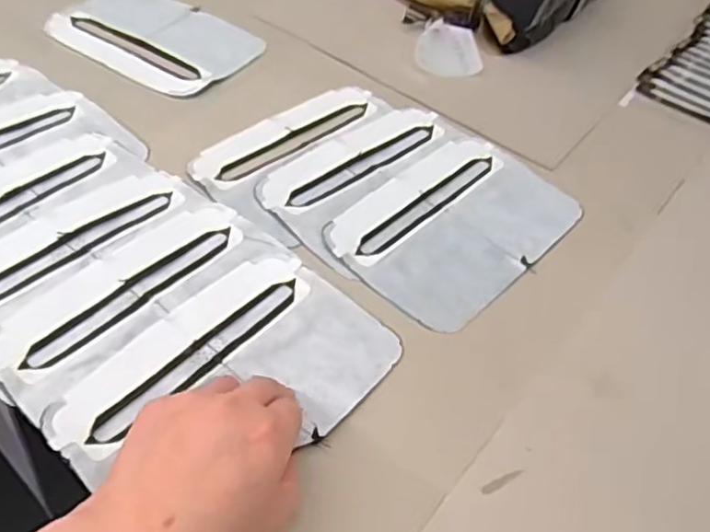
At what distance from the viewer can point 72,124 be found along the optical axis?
55.7 cm

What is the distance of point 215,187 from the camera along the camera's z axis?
0.523 m

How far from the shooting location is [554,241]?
519 millimetres

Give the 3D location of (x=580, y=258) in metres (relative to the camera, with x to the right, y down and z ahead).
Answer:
(0.172, -0.006, 0.508)

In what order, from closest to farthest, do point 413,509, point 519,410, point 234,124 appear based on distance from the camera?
point 413,509, point 519,410, point 234,124

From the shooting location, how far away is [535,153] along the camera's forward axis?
59.4cm

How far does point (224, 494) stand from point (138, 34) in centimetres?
53.6

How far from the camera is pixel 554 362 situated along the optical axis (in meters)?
0.437

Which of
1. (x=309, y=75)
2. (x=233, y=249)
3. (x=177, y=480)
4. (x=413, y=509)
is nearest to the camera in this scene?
(x=177, y=480)

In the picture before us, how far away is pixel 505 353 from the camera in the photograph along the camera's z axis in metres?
0.440

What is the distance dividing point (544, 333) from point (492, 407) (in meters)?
0.072

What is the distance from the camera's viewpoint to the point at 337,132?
58.4 cm

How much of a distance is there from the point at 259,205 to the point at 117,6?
0.348 meters

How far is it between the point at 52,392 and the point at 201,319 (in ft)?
0.317

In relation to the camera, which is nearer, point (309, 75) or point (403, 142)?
point (403, 142)

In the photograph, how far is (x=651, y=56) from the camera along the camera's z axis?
72.4cm

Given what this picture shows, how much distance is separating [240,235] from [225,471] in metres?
0.233

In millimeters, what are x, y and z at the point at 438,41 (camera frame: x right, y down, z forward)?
(88, -235, 697)

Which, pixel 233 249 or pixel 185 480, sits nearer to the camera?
pixel 185 480

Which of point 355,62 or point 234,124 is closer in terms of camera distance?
point 234,124

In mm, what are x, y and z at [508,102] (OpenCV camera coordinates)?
(149, -158, 643)

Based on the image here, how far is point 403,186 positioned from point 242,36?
0.273m

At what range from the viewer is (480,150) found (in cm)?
58.6
